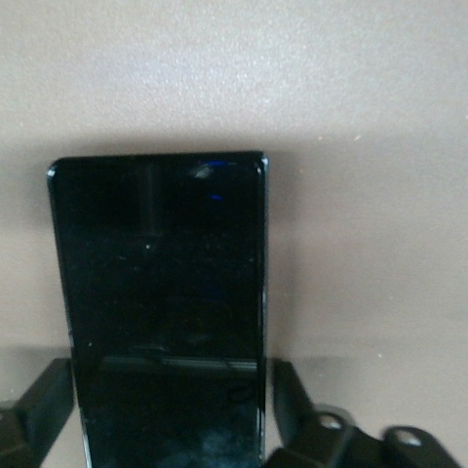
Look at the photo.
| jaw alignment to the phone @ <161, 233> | 0 cm left, then 7 cm up |
